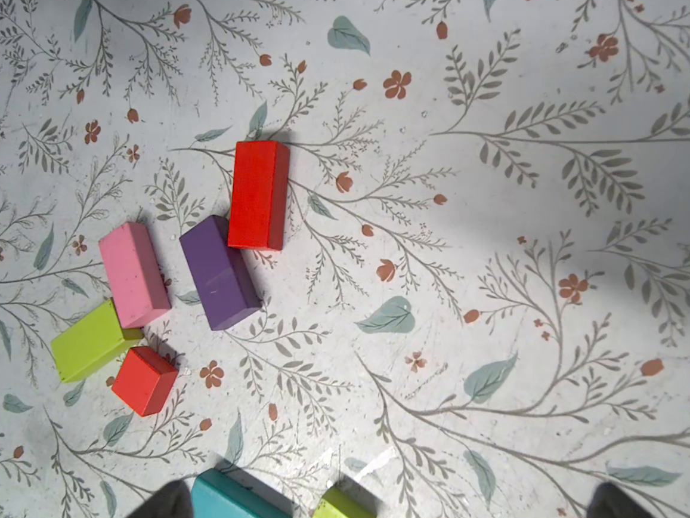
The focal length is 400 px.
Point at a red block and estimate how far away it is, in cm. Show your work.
Location: (262, 157)
Opposite edges: (232, 192), (285, 197)
Size in pixels = √((285 − 232)² + (197 − 192)²) = 53 px
Real size ≈ 3.2 cm
Distance = focal length × real size / size in pixels = 400 × 3.2 / 53 = 24.2 cm
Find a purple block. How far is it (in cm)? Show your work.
Location: (222, 278)
Opposite edges: (200, 222), (237, 322)
Size in pixels = √((237 − 200)² + (322 − 222)²) = 107 px
Real size ≈ 6.3 cm
Distance = focal length × real size / size in pixels = 400 × 6.3 / 107 = 23.6 cm
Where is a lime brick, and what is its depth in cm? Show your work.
Location: (95, 341)
Opposite edges: (78, 321), (106, 363)
Size in pixels = √((106 − 78)² + (363 − 321)²) = 50 px
Real size ≈ 3.4 cm
Distance = focal length × real size / size in pixels = 400 × 3.4 / 50 = 27.2 cm
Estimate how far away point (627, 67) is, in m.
0.200
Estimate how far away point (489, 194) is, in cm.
21.4
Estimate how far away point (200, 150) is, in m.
0.270
